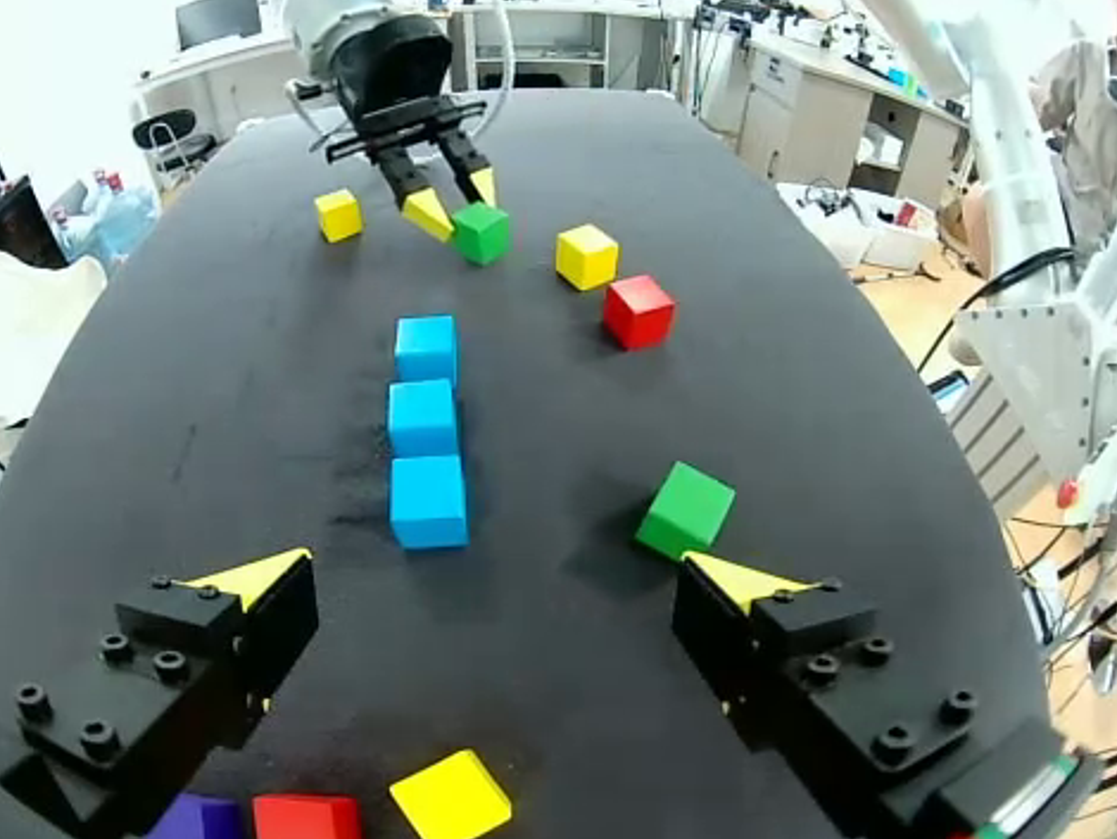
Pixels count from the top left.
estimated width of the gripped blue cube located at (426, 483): 31 millimetres
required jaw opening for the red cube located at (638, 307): 42 millimetres
